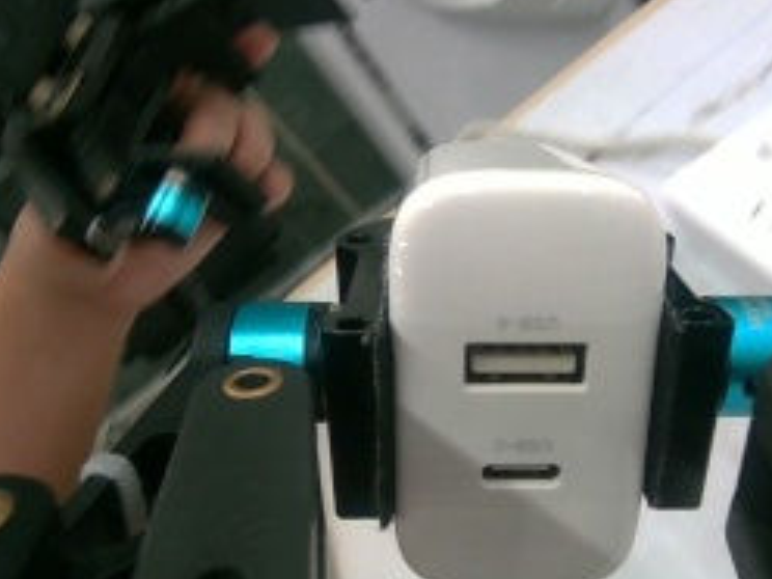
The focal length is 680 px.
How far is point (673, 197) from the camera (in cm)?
27.1
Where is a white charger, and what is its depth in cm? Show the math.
Position in the image: (524, 266)
Edges: (396, 365), (652, 365)
Span in the image = 652 - 396 = 256 px
Actual span ≈ 3.2 cm
Depth = focal length × actual span / span in the image = 680 × 3.2 / 256 = 8.5 cm
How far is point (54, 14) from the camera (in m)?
0.238
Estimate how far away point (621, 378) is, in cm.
8.6
